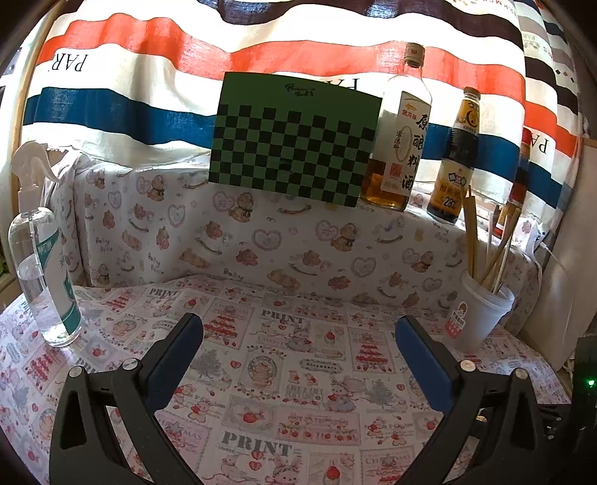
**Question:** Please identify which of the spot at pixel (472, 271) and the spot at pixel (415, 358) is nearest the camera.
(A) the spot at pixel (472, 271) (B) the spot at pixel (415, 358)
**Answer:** B

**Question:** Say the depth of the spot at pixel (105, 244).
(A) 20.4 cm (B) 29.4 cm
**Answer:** B

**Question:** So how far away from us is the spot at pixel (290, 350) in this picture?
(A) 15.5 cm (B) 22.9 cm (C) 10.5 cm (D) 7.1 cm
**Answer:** B

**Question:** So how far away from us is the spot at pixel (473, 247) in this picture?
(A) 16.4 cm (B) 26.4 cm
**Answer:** B

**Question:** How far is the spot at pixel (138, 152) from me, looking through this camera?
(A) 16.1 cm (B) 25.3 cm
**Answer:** B

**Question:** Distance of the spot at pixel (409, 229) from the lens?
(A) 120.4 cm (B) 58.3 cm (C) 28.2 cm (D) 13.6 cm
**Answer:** C

